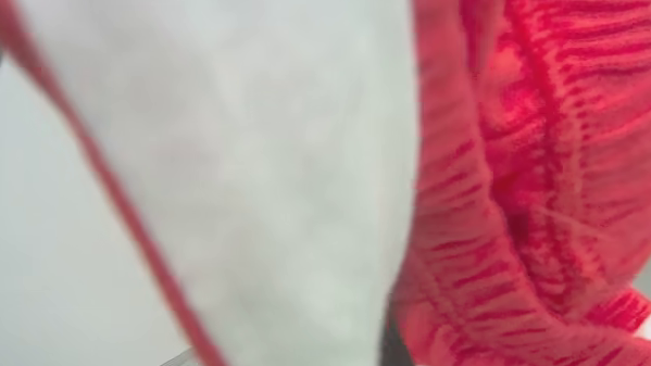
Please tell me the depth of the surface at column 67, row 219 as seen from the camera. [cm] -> Roughly 55.0 cm
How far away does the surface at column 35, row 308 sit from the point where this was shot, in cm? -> Roughly 54.6 cm
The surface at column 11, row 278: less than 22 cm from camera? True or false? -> False
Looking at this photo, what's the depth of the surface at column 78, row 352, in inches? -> Roughly 23.0 in
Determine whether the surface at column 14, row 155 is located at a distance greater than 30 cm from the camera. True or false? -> True
